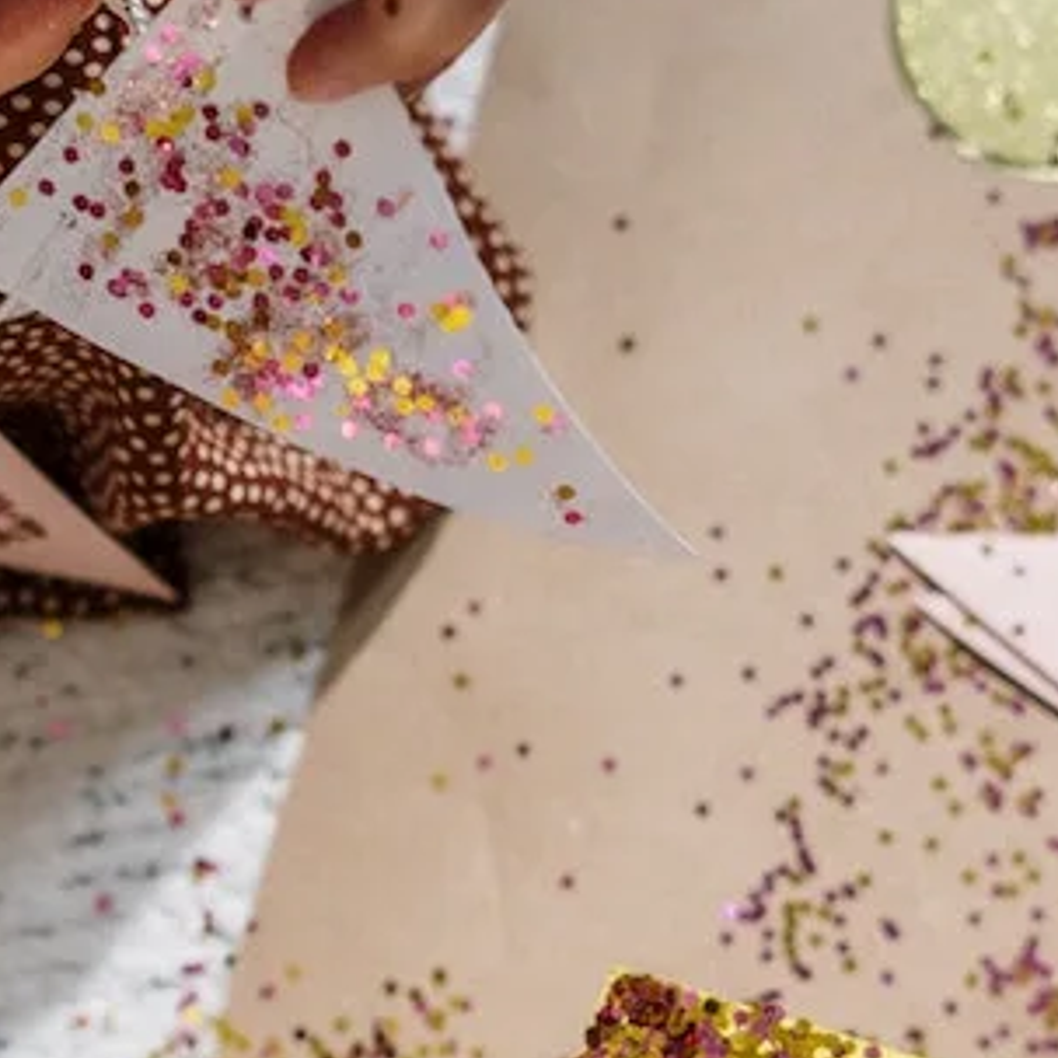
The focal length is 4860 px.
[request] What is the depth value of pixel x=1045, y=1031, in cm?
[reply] 102.0
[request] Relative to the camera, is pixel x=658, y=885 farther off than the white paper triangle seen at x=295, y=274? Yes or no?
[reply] Yes.
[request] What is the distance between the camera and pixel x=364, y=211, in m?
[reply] 0.888
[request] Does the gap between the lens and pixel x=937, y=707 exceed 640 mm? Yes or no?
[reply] Yes.
